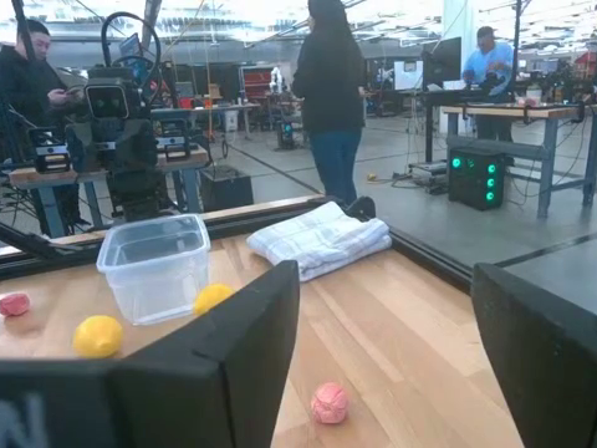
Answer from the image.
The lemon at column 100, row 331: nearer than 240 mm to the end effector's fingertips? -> No
